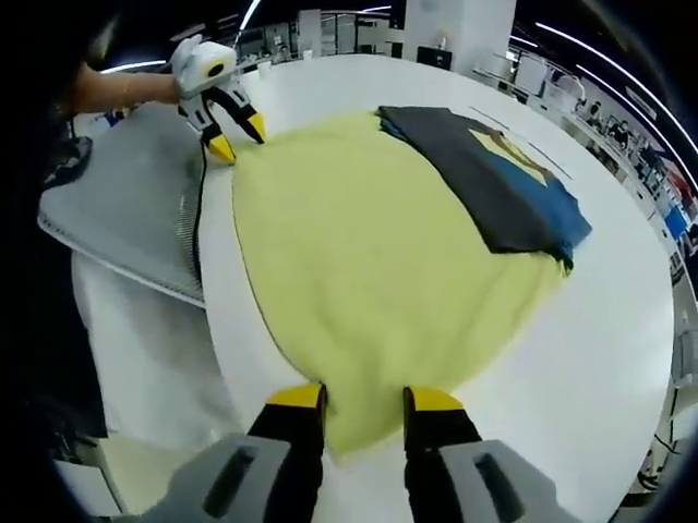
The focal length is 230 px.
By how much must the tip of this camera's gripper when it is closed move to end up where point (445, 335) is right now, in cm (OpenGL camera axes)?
(4.1, 2.1, -0.5)

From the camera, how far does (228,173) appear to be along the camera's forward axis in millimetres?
219

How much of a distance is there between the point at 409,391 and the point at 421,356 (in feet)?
0.094

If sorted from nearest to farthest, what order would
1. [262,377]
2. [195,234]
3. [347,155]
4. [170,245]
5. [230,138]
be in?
1. [262,377]
2. [170,245]
3. [195,234]
4. [347,155]
5. [230,138]

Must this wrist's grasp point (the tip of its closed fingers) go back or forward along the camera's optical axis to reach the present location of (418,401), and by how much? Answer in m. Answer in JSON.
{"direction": "back", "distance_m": 0.038}

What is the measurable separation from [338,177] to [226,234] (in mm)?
117

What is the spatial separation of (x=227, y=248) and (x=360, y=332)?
126mm

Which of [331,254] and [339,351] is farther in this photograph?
[331,254]

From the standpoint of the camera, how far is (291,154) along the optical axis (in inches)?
9.14

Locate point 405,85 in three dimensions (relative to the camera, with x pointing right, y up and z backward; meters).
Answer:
(0.119, 0.522, -0.448)

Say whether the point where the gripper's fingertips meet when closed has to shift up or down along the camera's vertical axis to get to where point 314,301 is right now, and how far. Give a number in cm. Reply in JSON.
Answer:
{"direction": "up", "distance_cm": 4.1}

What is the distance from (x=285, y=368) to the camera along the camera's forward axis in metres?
0.122

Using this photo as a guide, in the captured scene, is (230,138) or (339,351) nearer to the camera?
(339,351)

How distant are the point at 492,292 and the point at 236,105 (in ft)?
1.209

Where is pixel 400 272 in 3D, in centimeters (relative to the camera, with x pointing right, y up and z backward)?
(2.7, 0.4, -15.4)

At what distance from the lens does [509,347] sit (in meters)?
0.127

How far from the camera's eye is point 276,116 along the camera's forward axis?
312 mm

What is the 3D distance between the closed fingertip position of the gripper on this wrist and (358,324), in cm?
3.2

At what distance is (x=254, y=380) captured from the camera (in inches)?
4.59

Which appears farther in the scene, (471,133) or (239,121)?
(471,133)

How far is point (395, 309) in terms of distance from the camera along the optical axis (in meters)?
0.141

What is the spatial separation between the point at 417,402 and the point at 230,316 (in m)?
0.125

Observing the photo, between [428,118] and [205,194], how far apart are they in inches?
13.09

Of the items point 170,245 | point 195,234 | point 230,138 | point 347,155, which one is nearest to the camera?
point 170,245

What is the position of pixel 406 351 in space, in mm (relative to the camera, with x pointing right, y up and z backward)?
(26, -42, -127)

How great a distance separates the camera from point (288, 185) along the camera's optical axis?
0.659 ft

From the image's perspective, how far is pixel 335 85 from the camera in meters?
0.427
